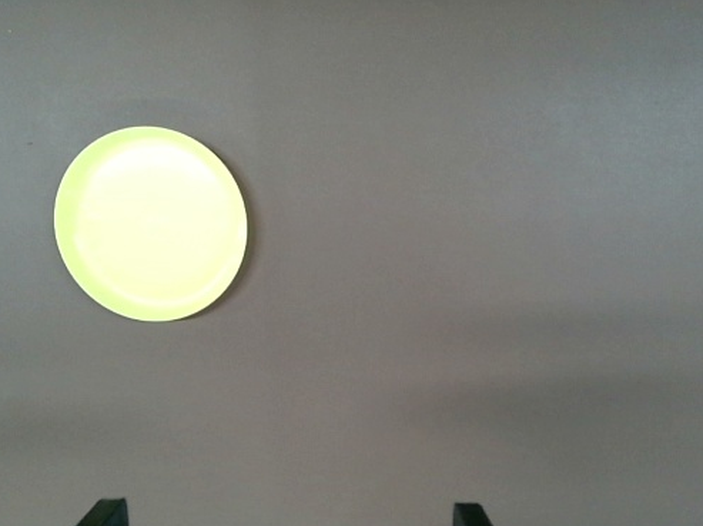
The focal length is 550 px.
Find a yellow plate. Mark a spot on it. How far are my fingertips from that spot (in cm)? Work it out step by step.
Where the fingertips would meet: at (296, 516), depth ≈ 16.4 cm
Yellow plate: at (150, 217), depth ≈ 53.4 cm
Forward = object depth − fingertip depth = 53.4 − 16.4 = 37.0 cm
Right of the fingertips ≈ -16.6 cm
Down from the fingertips ≈ -15.5 cm
Straight-line distance = √(forward² + right² + down²) = √(37.0² + (-16.6)² + (-15.5)²) = 43.4 cm
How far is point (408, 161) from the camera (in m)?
0.532
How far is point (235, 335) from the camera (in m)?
0.558
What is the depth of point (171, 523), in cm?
59.1
